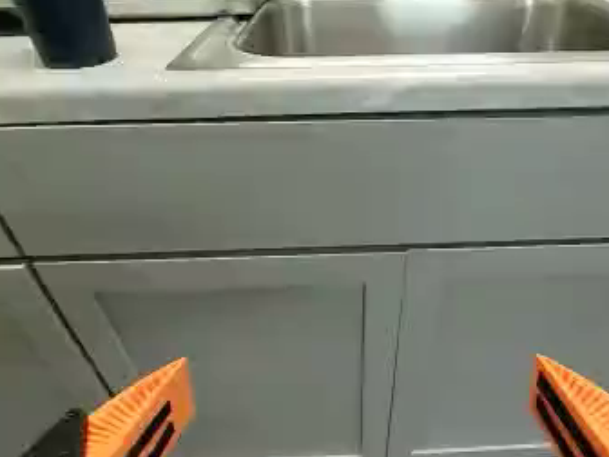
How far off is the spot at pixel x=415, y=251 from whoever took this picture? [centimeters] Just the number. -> 52.5
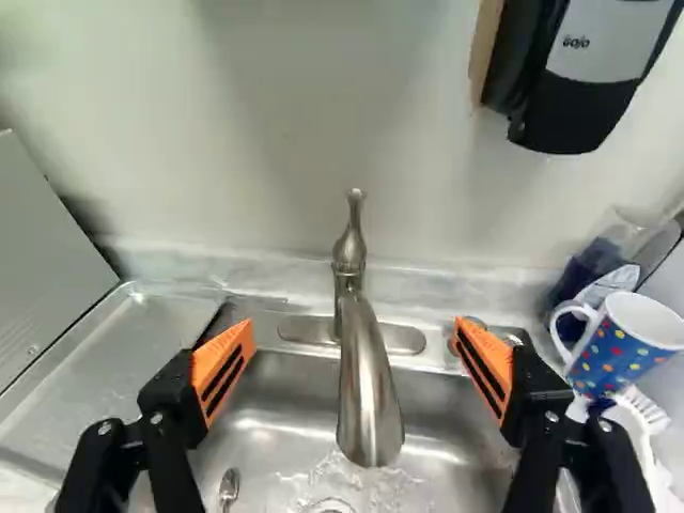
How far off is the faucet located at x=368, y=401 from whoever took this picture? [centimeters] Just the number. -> 18.2
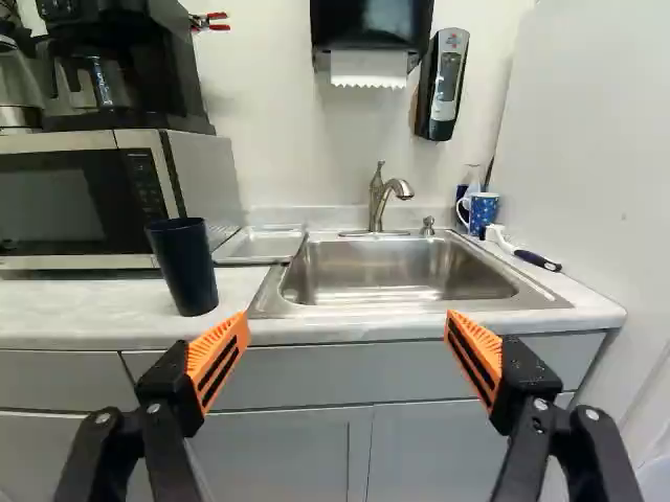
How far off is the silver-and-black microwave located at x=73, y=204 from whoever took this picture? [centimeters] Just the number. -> 51.8
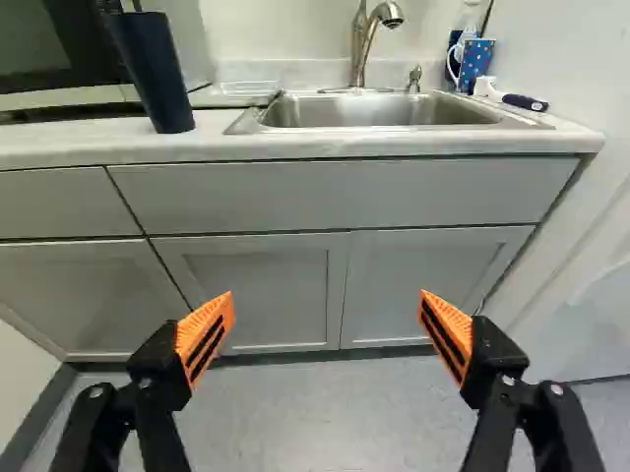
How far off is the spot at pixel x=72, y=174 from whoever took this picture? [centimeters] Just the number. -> 42.2
